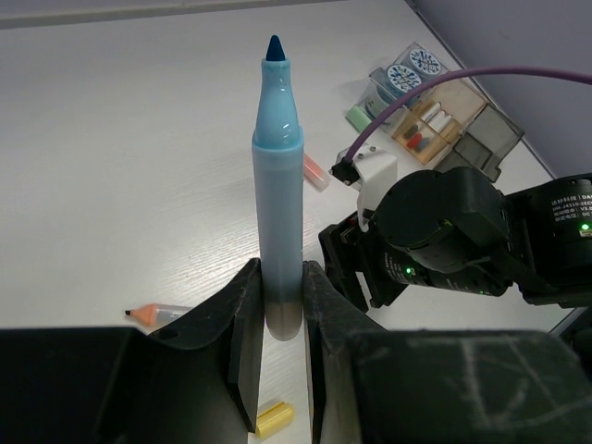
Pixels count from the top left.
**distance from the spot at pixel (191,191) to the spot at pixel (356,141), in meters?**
0.220 meters.

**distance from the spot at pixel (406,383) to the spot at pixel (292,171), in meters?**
0.072 meters.

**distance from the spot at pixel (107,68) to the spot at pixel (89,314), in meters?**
0.332 meters.

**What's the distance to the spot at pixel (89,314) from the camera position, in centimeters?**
35.2 centimeters.

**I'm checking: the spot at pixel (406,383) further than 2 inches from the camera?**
No.

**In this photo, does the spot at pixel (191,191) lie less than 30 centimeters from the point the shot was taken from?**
No.

